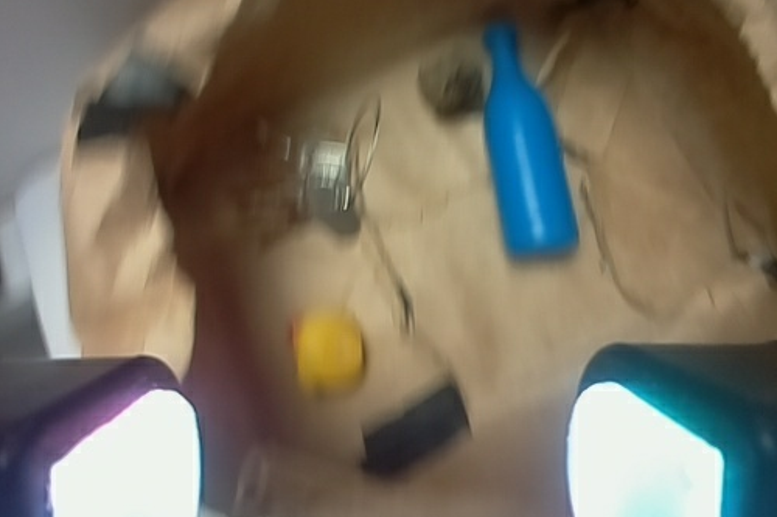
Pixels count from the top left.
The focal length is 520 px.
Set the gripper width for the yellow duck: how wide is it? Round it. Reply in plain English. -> I'd estimate 3cm.
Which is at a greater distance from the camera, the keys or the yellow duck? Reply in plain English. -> The keys, it's more distant.
